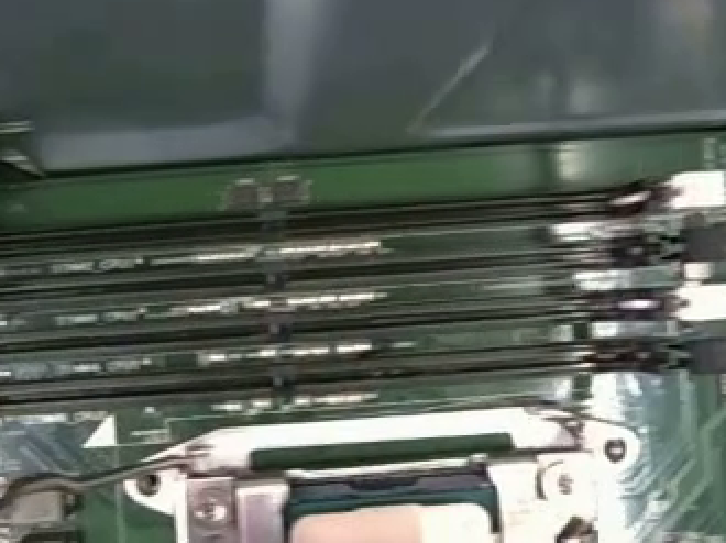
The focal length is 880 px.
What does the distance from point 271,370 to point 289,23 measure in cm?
8.5

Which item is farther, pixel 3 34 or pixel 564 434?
pixel 564 434

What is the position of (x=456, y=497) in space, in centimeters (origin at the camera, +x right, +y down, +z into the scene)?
(1.8, 4.4, 17.2)

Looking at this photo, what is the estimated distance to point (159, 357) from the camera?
0.171 m

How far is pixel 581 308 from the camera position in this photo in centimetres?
18.0

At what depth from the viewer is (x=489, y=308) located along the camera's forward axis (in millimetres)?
179

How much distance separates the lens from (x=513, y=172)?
0.180 meters

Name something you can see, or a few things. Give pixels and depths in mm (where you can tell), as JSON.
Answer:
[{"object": "cpu cover", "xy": [218, 530], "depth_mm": 168}, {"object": "thin wire locking lever", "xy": [122, 473]}]

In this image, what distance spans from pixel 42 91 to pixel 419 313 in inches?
3.33

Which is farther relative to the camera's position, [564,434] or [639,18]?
[564,434]

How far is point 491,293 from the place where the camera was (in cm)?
17.9

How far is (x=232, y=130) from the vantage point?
16.3 cm

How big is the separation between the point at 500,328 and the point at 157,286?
69 mm

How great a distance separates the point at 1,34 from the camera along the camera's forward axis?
0.330ft

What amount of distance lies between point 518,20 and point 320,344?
83mm

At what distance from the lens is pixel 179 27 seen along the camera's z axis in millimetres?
105

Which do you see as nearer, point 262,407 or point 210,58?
point 210,58

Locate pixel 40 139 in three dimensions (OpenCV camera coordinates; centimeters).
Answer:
(-6.2, -2.5, 16.2)
